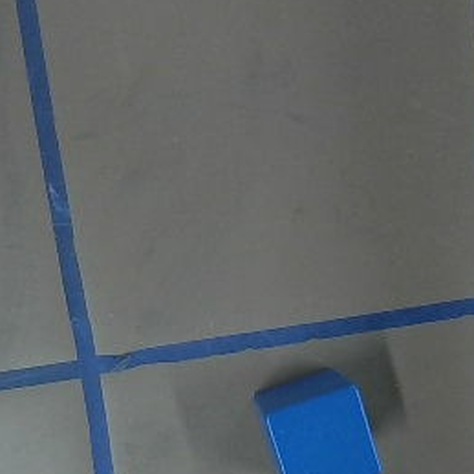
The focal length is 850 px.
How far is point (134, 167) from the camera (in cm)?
44.3
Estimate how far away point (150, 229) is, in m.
0.448
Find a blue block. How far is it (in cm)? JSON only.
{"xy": [313, 414], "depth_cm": 41.9}
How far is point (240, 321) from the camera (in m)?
0.459
